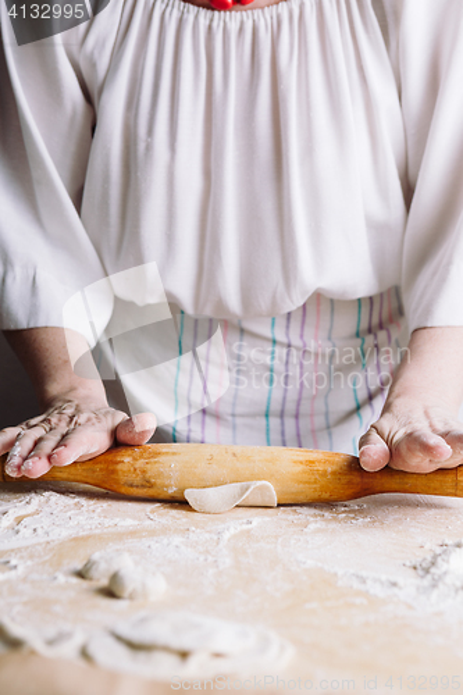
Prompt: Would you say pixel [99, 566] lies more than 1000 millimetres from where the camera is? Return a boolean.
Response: False

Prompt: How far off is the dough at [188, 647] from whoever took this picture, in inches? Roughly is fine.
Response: About 23 inches.

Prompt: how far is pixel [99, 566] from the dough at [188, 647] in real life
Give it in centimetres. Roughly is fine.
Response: About 15 centimetres.

